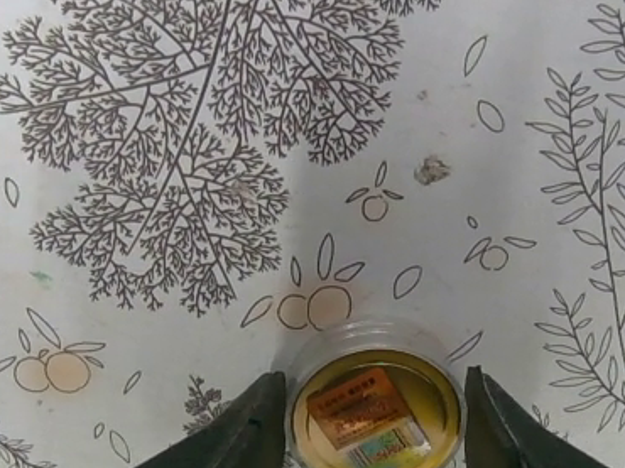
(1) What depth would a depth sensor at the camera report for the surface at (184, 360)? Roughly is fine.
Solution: around 6 inches
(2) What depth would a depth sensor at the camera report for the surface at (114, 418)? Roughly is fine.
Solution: around 6 inches
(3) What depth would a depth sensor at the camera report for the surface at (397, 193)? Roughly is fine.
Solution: around 5 inches
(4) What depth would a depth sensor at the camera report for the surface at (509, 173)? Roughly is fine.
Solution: around 5 inches
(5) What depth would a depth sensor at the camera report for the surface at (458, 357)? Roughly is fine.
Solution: around 6 inches
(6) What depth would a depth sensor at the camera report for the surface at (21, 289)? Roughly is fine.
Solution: around 6 inches
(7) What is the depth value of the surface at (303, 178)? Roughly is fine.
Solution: around 5 inches
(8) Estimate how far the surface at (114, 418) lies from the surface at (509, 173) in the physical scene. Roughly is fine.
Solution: around 4 inches
